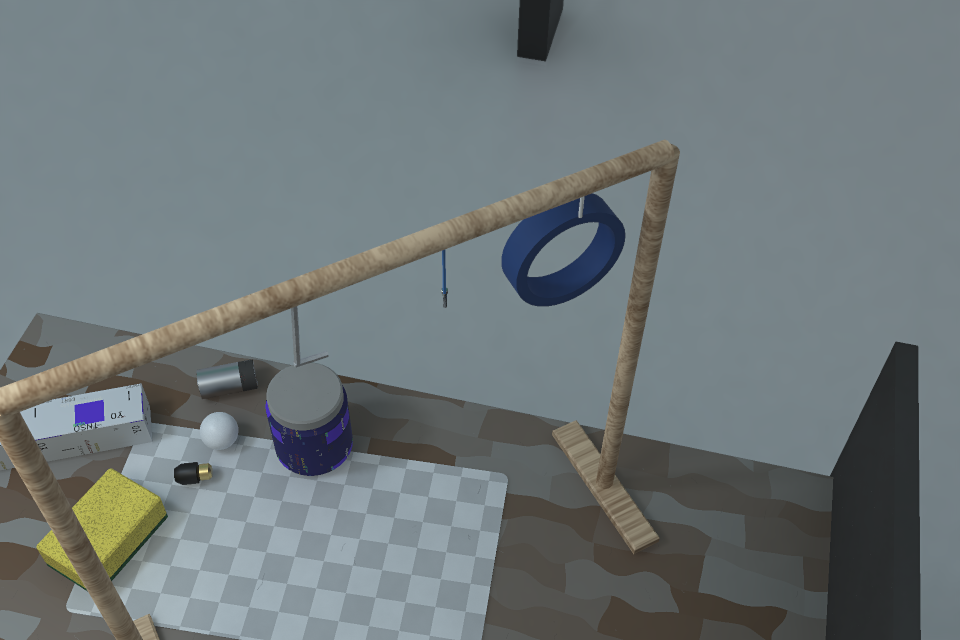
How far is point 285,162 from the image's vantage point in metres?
2.711

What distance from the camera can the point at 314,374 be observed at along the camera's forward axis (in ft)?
3.686

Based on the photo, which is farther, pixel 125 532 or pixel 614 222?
pixel 125 532

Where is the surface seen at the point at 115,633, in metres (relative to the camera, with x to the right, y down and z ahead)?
(-0.289, 0.248, 0.884)

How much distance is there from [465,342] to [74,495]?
1.287m

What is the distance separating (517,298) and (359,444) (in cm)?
128.6

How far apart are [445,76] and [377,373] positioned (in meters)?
0.975

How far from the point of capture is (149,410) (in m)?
1.206

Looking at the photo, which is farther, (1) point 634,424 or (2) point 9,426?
(1) point 634,424

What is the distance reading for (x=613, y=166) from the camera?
2.546ft

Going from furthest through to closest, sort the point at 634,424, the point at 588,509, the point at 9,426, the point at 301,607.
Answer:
the point at 634,424, the point at 588,509, the point at 301,607, the point at 9,426

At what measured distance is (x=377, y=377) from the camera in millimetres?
2307

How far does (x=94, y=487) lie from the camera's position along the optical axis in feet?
3.633

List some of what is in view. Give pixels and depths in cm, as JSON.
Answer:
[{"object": "plug", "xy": [192, 473], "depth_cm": 114.0}, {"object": "jar", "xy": [309, 419], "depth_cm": 108.9}]

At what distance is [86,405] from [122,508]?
5.24 inches

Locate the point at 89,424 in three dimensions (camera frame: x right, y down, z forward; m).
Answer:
(-0.402, 0.108, 1.149)

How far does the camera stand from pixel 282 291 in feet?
2.298

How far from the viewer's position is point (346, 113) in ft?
9.278
